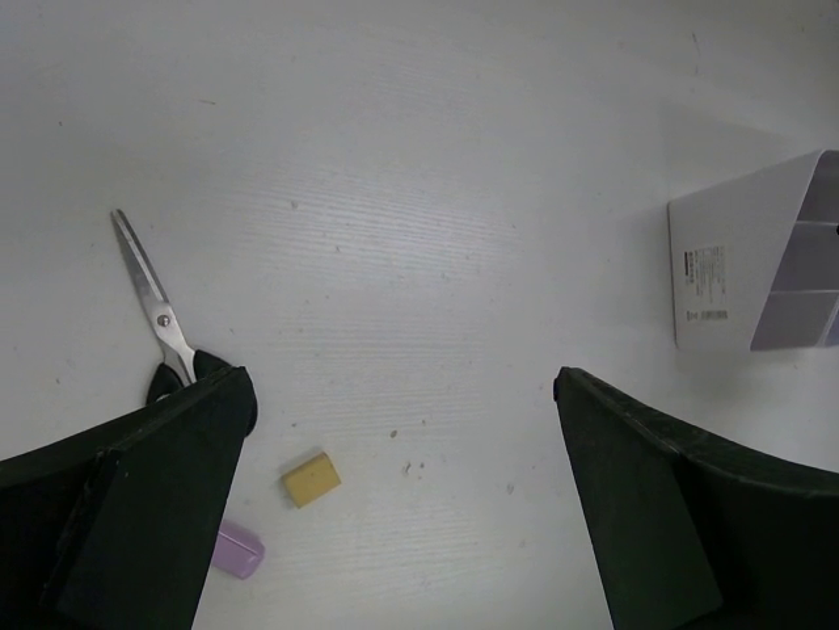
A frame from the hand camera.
Q: can u tell if the black-handled scissors seen at <185, 364> is left or right of gripper
A: left
Q: I want to know the distance between the gripper fingertips and the pinkish eraser seen at <240, 551>. Give it in centimetres. Leave out the unit.
A: 23.0
Q: Along the approach axis only, how far from the fingertips to the black-handled scissors seen at <185, 364> (centimetres)? Leave out the unit.
A: 9.7
Q: fingertips to the small yellow-tan eraser seen at <312, 478> under 30 cm?
A: yep
